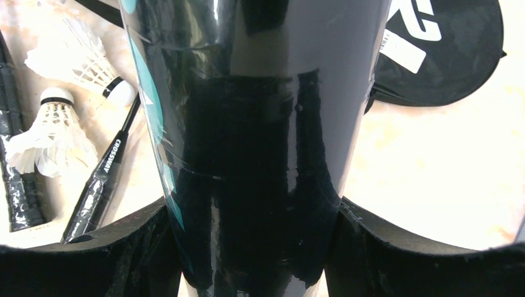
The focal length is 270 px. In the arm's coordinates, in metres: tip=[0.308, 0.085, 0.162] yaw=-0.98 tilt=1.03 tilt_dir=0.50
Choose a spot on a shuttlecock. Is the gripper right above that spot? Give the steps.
Shuttlecock: pixel (53, 145)
Going straight down, the gripper lands at: (255, 187)
Error right in the picture ≈ -0.158 m
Error up in the picture ≈ 0.035 m
Picture right, in the arm's axes = (cos(yaw), sin(yaw)) = (cos(-0.98), sin(-0.98)) = (0.557, -0.830)
Picture up, in the arm's axes = (-sin(yaw), cos(yaw)) = (0.830, 0.557)
Move = error right · picture right + error up · picture up = -0.158 · (0.557, -0.830) + 0.035 · (0.830, 0.557) = (-0.059, 0.151) m
Goal = tip + move = (0.308, 0.085) + (-0.059, 0.151) = (0.249, 0.236) m
Length of the move = √((-0.059)² + 0.151²) = 0.162 m
Lined up (within 0.02 m)? 0.162 ≥ 0.02, so no
